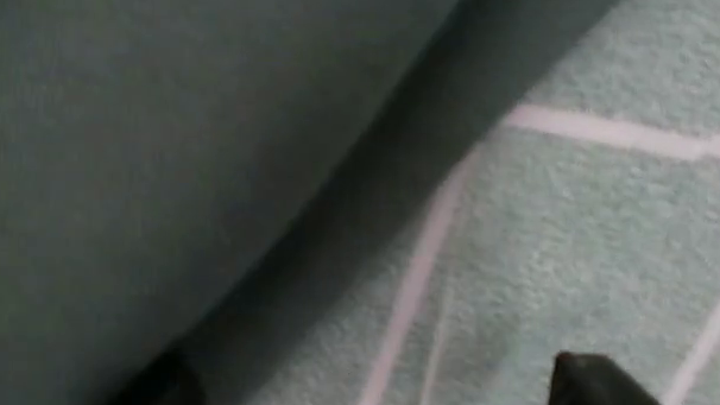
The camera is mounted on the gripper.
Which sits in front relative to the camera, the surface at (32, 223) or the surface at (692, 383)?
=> surface at (32, 223)
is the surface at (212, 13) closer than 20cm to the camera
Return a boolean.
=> True
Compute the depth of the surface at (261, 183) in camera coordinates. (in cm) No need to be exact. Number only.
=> 11
